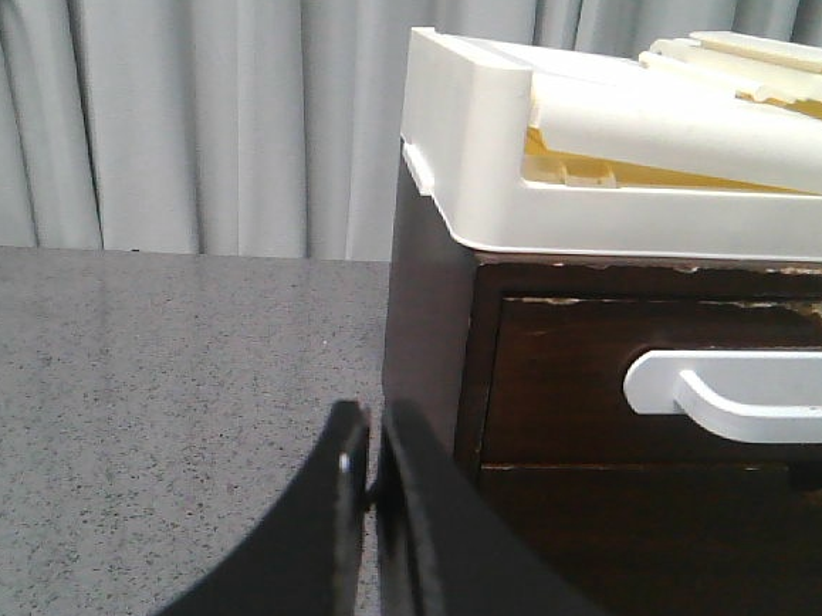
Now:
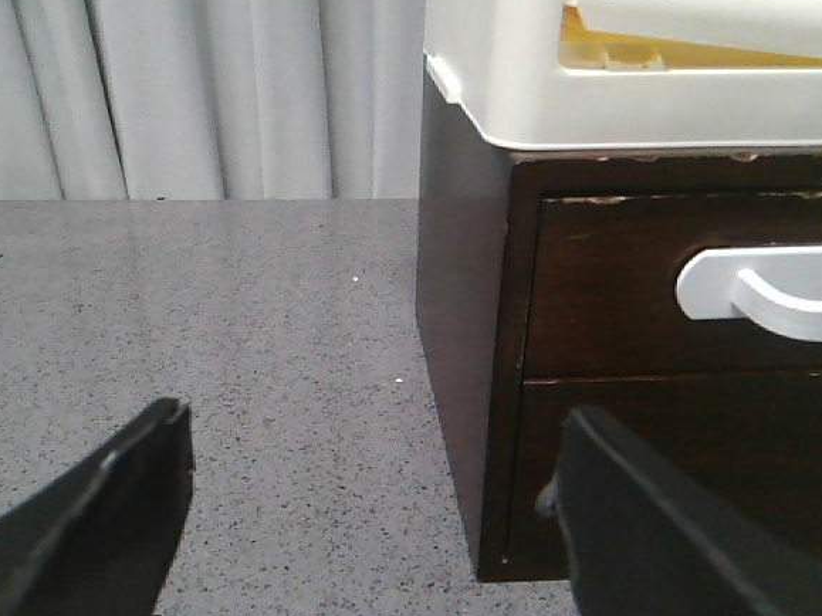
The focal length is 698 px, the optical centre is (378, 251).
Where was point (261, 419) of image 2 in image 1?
[225, 485]
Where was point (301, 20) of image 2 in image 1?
[285, 88]
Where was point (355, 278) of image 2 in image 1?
[325, 341]
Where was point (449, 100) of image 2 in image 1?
[422, 191]
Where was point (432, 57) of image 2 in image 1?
[408, 144]
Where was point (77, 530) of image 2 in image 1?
on the gripper
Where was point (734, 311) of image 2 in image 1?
[676, 408]
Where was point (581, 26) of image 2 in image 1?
[542, 145]
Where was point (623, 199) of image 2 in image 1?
[577, 301]
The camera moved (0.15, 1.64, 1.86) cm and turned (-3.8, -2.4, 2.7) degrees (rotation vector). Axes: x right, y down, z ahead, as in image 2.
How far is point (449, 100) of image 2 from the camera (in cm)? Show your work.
In image 1: (422, 191)
Lens distortion: small
Without the rotation = (422, 191) rotated by (3.8, 2.4, -2.7) degrees = (448, 141)
Parallax in y = 141 − 100 = 41 px
Pixels from centre = 141 − 251 = -110 px
Depth = (focal length × move down − pixels from centre × move ahead) / parallax = (698 × 1.64 − (-110) × 1.86) / 41 = (1144.72 − (-204.6)) / 41 = 1349.32 / 41 = 32.9 cm
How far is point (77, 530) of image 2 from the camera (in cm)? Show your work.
In image 1: it moves with the camera, so can't triangulate
Estimated depth ≈ 7.5 cm
